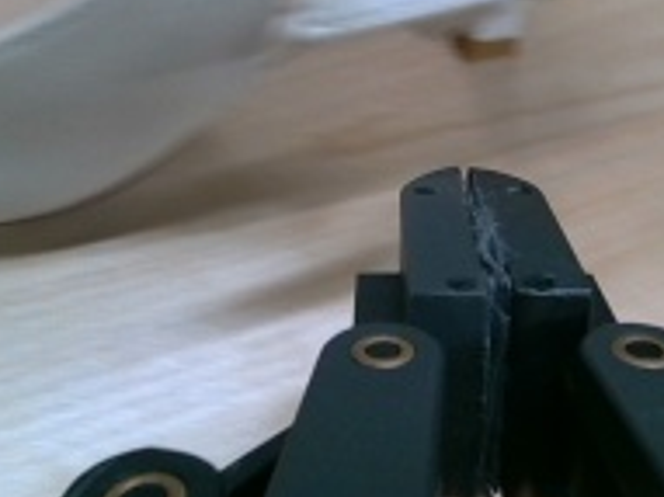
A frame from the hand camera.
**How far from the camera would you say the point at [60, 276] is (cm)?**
14.2 centimeters

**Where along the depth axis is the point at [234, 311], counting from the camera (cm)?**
14.5 centimeters

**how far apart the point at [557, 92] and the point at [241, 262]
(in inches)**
3.5 inches

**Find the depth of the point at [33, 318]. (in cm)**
13.8 centimeters

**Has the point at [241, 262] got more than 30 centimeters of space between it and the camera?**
nope

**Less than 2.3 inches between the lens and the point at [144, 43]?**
nope

